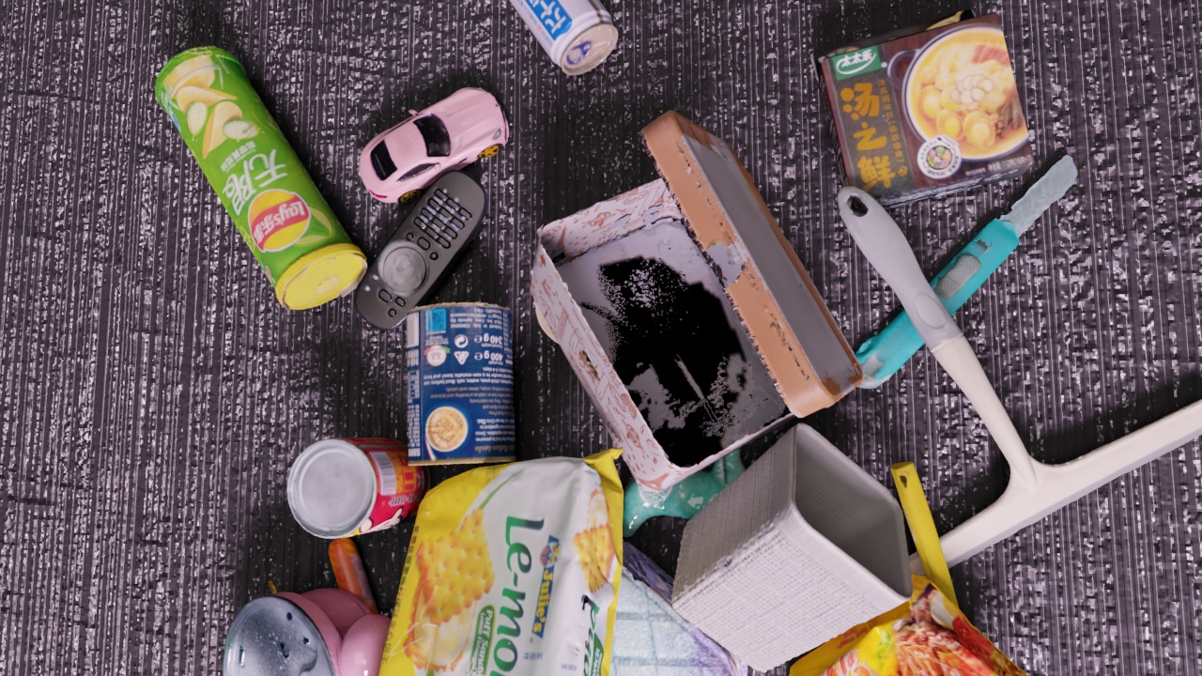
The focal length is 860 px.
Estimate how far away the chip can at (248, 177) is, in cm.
66.9
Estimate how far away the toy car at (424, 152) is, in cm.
65.8
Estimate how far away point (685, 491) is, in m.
0.57
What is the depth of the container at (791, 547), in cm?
51.8
